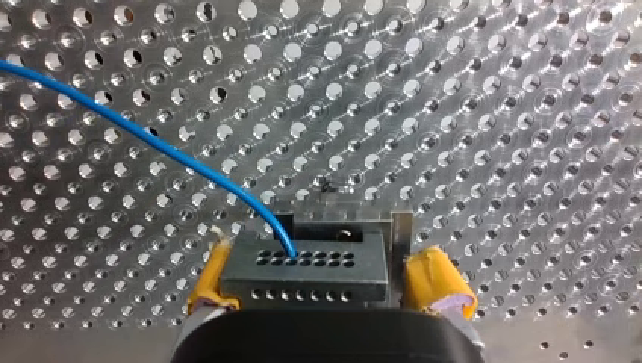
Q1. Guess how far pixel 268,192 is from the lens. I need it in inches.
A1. 10.3 inches

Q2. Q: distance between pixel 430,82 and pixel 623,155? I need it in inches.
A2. 4.6 inches

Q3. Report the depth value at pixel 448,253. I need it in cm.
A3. 27.9 centimetres

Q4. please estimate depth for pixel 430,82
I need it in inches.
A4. 9.2 inches

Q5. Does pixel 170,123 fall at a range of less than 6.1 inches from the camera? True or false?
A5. false

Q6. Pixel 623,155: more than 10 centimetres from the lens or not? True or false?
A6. true

